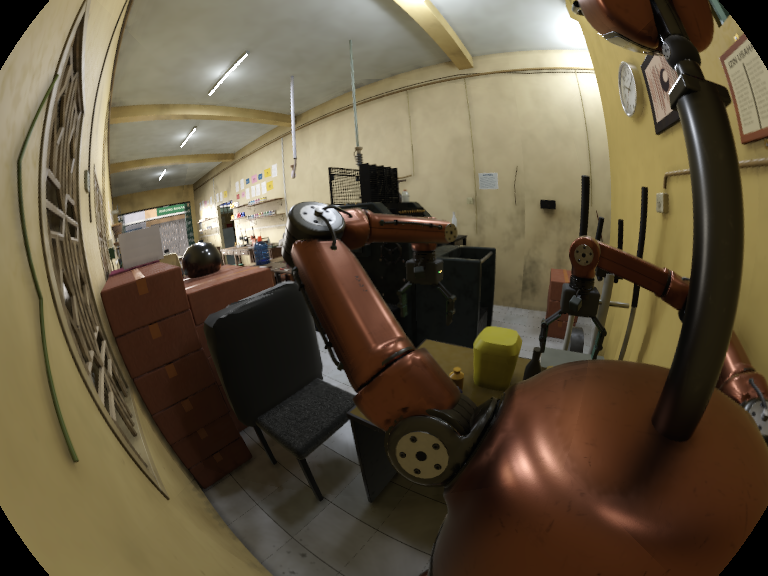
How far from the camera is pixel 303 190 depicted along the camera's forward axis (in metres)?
5.066

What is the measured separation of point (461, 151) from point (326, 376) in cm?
323.2

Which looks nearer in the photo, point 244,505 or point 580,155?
point 244,505

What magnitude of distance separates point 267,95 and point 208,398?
459.2 cm

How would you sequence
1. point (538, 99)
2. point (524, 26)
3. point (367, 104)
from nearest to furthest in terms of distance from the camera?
1. point (524, 26)
2. point (538, 99)
3. point (367, 104)

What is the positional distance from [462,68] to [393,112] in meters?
1.296

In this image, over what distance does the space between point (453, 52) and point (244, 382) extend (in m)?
3.886

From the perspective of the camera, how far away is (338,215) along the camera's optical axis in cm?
44.8

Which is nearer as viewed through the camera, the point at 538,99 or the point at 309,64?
the point at 538,99

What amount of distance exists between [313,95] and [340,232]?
486.8 cm

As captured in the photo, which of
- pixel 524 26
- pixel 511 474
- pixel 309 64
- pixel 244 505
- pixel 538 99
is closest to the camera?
pixel 511 474

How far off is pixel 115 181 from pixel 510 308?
10532 mm

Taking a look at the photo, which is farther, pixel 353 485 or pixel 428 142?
pixel 428 142

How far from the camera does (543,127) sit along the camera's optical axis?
2.491 m

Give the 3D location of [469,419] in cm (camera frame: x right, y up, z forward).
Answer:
(9.6, -14.8, 26.4)

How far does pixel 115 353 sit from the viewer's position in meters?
0.665

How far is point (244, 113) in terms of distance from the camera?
12.014 ft

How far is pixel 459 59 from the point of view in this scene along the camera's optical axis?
8.093 feet

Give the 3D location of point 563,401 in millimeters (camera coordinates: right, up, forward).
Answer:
(166, -105, 192)

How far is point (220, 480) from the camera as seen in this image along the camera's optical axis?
3.626ft

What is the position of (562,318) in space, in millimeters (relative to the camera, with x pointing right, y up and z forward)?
(1908, -326, 2390)

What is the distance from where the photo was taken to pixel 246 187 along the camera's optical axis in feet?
20.643

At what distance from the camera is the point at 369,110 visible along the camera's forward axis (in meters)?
3.737
